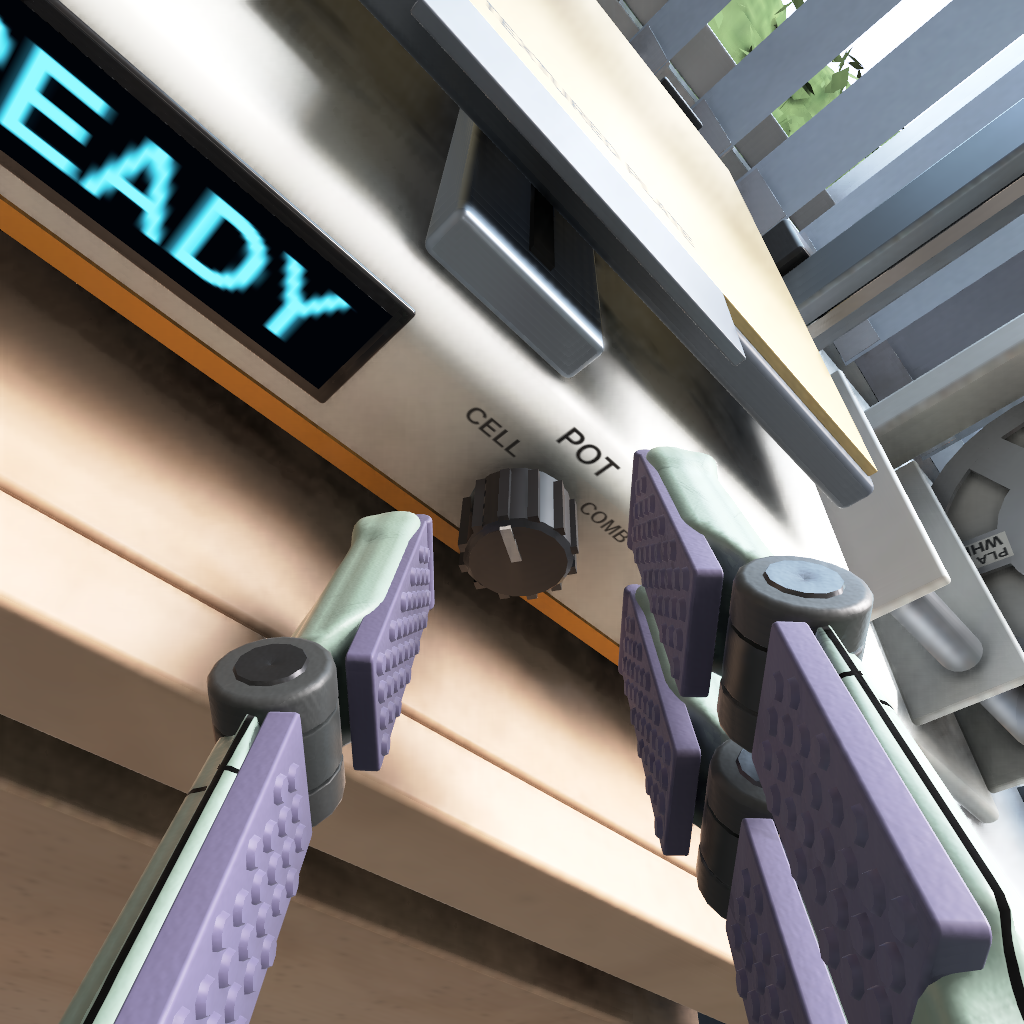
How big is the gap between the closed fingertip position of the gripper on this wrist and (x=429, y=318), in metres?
0.056

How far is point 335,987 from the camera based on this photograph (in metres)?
0.214

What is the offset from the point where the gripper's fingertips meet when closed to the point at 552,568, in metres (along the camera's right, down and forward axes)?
(0.005, -0.005, 0.029)

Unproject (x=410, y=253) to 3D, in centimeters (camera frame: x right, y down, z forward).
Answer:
(-1.8, -4.6, 14.3)

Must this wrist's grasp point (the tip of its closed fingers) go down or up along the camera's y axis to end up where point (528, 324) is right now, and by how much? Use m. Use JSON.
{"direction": "up", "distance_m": 0.052}

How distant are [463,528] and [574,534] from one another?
0.022 metres

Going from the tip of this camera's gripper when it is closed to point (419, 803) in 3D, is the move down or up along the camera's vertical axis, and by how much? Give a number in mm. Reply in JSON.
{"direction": "down", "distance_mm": 39}

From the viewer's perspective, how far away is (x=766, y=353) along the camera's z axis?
0.654 ft

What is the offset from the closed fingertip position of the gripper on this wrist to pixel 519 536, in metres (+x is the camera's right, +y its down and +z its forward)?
(-0.001, -0.011, 0.023)

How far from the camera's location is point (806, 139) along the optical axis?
25.91 inches

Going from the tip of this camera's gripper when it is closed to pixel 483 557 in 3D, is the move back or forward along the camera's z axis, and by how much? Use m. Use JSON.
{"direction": "forward", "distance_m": 0.027}

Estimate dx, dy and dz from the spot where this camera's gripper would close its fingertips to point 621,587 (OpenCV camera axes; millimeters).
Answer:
(23, 2, 58)

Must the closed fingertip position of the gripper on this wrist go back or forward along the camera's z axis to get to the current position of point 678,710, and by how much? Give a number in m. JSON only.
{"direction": "back", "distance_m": 0.018}

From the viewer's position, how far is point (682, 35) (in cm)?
57.0

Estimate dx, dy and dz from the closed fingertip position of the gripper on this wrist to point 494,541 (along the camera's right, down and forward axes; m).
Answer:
(-0.006, -0.010, 0.024)

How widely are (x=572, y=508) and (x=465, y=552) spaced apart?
0.079 ft

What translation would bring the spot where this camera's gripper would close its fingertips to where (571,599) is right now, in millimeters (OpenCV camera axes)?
(12, 5, 62)

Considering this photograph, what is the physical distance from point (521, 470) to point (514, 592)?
25 millimetres

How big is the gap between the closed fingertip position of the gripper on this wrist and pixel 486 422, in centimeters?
4.4

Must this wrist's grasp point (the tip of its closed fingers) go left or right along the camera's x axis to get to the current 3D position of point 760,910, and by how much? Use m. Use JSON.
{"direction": "right", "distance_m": 0.023}
